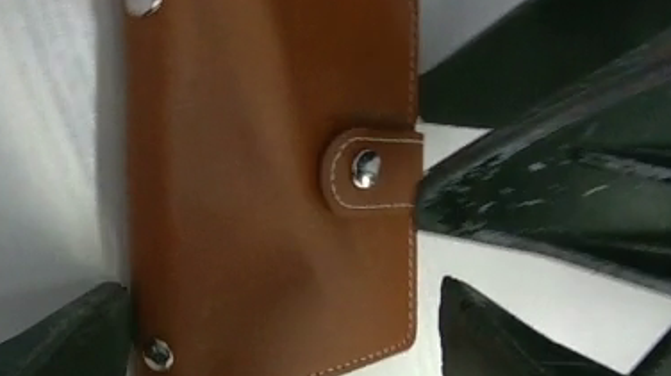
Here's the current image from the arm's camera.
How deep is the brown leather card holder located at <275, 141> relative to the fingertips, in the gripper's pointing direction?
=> 29 mm
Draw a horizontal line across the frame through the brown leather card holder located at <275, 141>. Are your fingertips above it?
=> no
